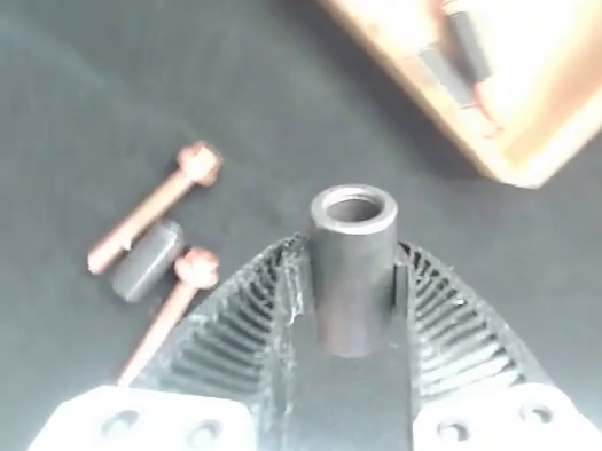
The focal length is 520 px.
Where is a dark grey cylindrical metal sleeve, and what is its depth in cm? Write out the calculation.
Position in the image: (353, 297)
Edges: (354, 184), (354, 357)
Size in the image = 357 - 184 = 173 px
Actual size ≈ 4.2 cm
Distance = focal length * actual size / size in the image = 520 * 4.2 / 173 = 12.6 cm
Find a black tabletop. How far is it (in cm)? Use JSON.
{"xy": [116, 16], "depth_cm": 25.2}
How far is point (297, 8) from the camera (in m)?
0.259
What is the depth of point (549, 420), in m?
0.076
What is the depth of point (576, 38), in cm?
27.4
